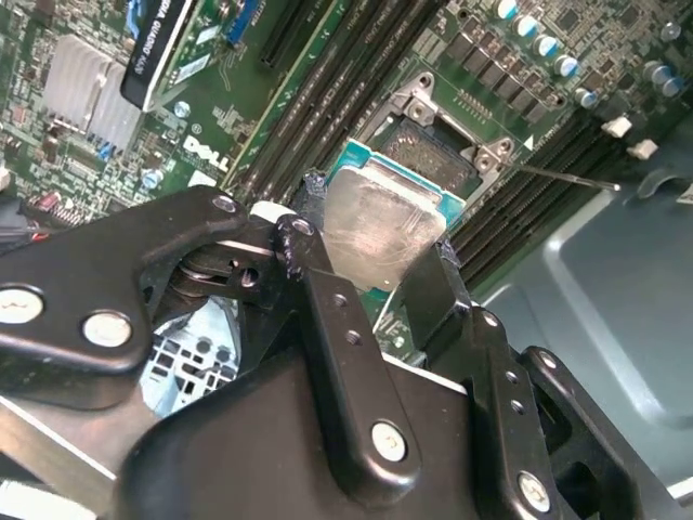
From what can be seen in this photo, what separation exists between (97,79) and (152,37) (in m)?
0.09

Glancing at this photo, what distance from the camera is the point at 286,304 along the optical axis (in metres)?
0.09

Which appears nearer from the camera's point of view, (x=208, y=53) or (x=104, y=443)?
(x=104, y=443)

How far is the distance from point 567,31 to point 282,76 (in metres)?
0.14

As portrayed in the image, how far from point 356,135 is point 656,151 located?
157 millimetres

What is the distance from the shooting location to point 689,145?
0.21m

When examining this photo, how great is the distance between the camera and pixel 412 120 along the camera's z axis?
0.22 m

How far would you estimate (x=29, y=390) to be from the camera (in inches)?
2.14

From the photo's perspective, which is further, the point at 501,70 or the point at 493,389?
the point at 501,70

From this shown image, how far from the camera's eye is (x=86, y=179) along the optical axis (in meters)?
0.24

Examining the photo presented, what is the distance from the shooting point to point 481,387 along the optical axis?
0.293 feet

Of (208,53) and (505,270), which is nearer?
(208,53)

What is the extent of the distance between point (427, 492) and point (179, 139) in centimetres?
21.8

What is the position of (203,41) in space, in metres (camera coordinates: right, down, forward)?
(-0.052, -0.079, 0.157)

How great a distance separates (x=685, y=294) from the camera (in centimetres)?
17.9

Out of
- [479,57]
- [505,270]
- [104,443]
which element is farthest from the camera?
[505,270]

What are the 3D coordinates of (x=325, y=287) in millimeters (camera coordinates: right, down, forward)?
(-4, 6, 87)

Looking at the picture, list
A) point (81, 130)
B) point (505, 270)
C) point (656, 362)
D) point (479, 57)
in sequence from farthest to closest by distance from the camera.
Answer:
1. point (505, 270)
2. point (81, 130)
3. point (479, 57)
4. point (656, 362)

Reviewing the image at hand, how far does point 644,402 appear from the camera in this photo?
17.0 centimetres

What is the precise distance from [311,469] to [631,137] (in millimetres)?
223

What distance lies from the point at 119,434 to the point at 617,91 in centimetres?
24.8

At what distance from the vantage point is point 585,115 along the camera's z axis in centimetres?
21.5

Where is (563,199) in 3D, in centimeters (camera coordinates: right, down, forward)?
(12.5, -3.3, 24.3)
